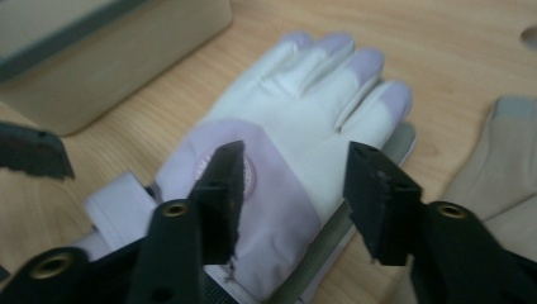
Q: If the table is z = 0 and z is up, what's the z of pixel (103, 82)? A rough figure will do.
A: 3cm
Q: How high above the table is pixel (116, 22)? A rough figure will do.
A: 7cm
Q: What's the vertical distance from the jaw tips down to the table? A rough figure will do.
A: 8cm
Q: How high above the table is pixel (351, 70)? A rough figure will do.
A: 7cm
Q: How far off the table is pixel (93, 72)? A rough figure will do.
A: 4cm
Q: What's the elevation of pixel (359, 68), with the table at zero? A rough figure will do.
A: 7cm
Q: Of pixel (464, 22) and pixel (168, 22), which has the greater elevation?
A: pixel (168, 22)
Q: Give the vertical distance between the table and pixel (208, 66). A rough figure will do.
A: 0cm
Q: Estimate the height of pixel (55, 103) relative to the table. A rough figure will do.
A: 4cm
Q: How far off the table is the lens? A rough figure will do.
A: 18cm
